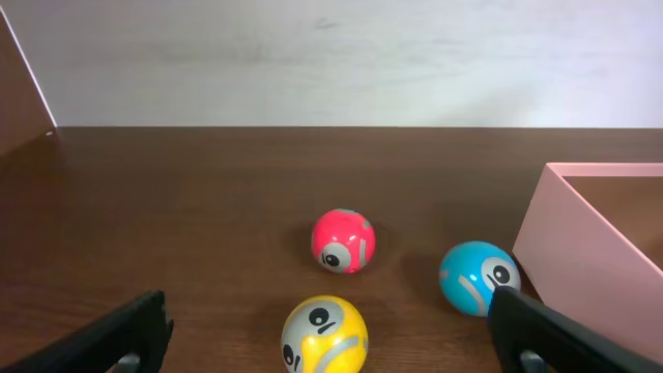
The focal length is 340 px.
Depth estimate for the surface at (330, 81), please.
approx. 22.7 inches

Depth estimate for the surface at (247, 267), please.
approx. 12.9 inches

Depth estimate for the surface at (303, 273), please.
approx. 12.6 inches

Depth estimate for the surface at (432, 19), please.
approx. 20.4 inches

Depth estimate for the surface at (16, 63), please.
approx. 22.3 inches

Depth estimate for the surface at (71, 96), please.
approx. 24.0 inches

how far away is the surface at (303, 273) from the surface at (330, 81)
approx. 14.5 inches

how far away is the surface at (436, 37) from the camera in this shot
approx. 21.0 inches

